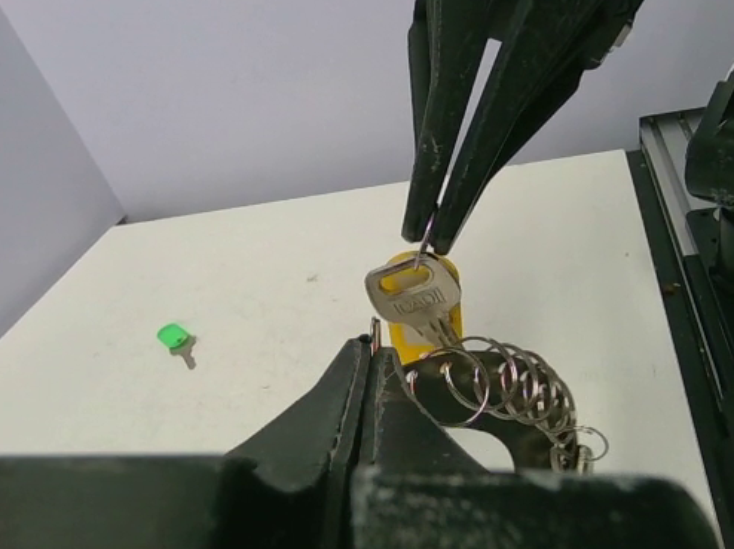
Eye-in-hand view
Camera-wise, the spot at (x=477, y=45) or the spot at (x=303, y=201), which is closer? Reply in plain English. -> Should be the spot at (x=477, y=45).
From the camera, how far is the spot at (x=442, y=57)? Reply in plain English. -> Looks like 13.7 centimetres.
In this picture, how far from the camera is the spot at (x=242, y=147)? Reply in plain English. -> Maybe 79.4 centimetres.
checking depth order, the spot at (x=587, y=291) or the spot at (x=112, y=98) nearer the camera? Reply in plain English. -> I'd say the spot at (x=587, y=291).
